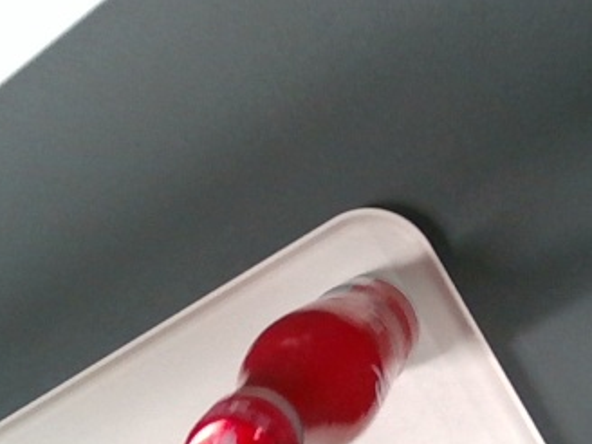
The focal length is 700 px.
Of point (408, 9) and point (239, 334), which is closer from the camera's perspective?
point (408, 9)

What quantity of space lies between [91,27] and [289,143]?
128 mm

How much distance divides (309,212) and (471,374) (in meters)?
0.117

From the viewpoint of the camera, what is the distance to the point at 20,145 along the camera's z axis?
40.4cm

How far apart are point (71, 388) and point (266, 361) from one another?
0.218 meters

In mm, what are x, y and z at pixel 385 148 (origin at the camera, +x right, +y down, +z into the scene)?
(46, -37, 352)

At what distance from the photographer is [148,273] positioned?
0.387 meters

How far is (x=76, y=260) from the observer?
0.398m

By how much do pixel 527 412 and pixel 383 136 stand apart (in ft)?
0.517

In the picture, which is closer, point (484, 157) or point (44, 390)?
point (484, 157)

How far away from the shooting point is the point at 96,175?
393 mm

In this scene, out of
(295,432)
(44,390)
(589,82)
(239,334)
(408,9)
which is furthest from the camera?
(44,390)

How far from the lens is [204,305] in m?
0.378

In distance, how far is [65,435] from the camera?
403mm

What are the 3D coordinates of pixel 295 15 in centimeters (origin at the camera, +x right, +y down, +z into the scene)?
(0.0, -10.5, 36.2)

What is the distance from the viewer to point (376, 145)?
353 mm

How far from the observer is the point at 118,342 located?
0.393 metres

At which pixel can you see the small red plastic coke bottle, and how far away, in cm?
[311,387], 21.6 cm
